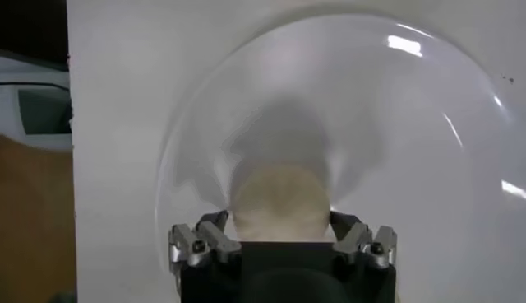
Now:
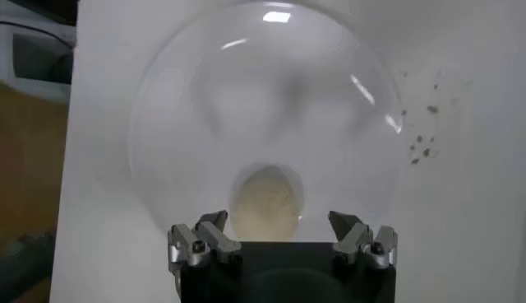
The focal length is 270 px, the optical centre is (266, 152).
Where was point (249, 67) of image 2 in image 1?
[299, 109]
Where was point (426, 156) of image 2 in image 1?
out of view
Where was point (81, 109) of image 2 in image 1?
[90, 196]
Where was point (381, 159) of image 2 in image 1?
[495, 203]
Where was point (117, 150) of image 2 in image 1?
[142, 243]
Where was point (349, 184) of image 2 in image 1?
[455, 243]
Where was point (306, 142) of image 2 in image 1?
[389, 195]
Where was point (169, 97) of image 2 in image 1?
[200, 167]
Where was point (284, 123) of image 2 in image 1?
[355, 174]
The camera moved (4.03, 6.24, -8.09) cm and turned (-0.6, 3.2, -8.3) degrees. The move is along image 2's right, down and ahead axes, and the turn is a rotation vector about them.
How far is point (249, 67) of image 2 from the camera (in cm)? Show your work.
In image 1: (299, 109)
Lens distortion: small
Corrected for the turn = (299, 109) rotated by (0.6, -3.2, 8.3) degrees = (290, 110)
Shift in y = 110 − 67 = 43 px
Pixels from centre = 110 − 152 = -42 px
Depth = (focal length × move down − pixels from centre × move ahead) / shift = (270 × 6.24 − (-42) × (-8.09)) / 43 = (1684.8 − 339.78) / 43 = 1345.02 / 43 = 31.3 cm
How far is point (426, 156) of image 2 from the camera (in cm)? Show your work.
In image 1: out of view, so can't triangulate
Estimated depth ≈ 34.3 cm
